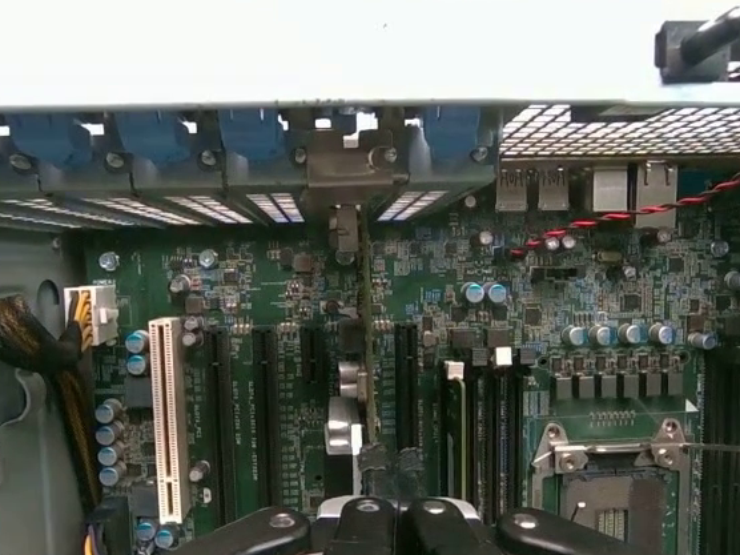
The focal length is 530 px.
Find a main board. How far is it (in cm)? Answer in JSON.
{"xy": [533, 377], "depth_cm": 23.6}
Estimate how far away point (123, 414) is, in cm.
22.6
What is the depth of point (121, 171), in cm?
11.5
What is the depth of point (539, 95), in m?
0.079
